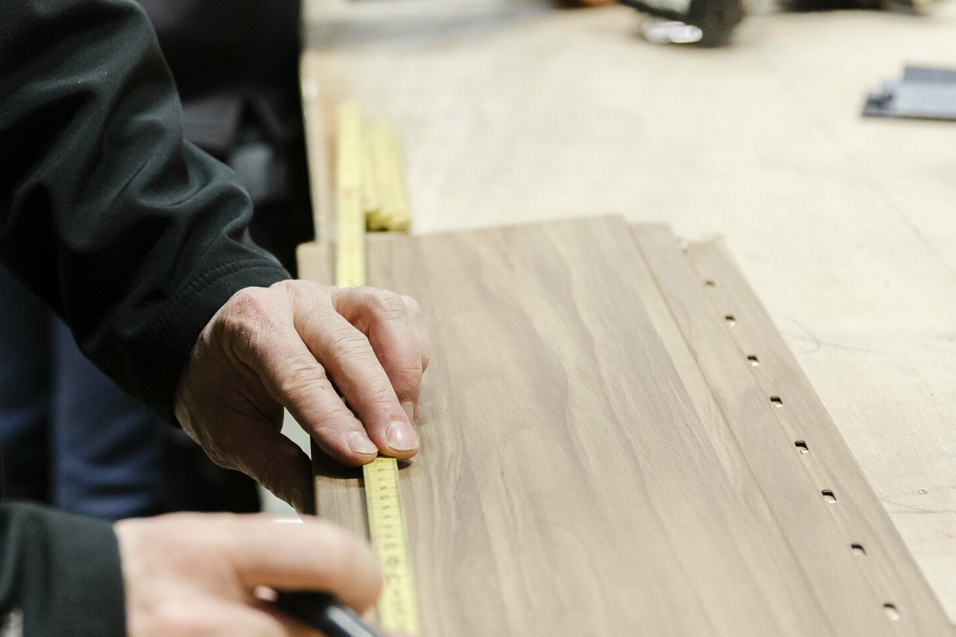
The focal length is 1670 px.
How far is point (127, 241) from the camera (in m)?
1.048
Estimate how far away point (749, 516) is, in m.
0.879
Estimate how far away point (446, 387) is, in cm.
102.5
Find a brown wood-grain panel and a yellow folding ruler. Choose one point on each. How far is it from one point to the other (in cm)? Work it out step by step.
Brown wood-grain panel: at (578, 478), depth ≈ 91.4 cm
Yellow folding ruler: at (376, 469), depth ≈ 94.8 cm
Gap in the image plane ≈ 10.8 cm
Depth gap = 94.8 - 91.4 = 3.4 cm
Distance = √(gap in the image plane² + depth gap²) = √(10.8² + 3.4²) = 11.3 cm
